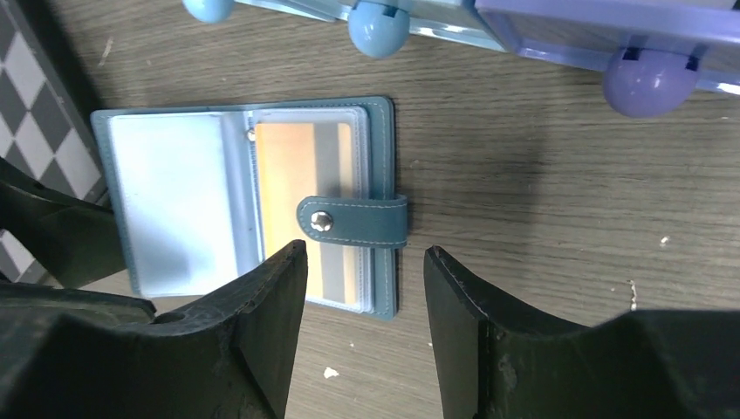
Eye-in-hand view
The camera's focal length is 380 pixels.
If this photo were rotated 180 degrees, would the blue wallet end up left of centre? no
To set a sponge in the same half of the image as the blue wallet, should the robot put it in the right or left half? left
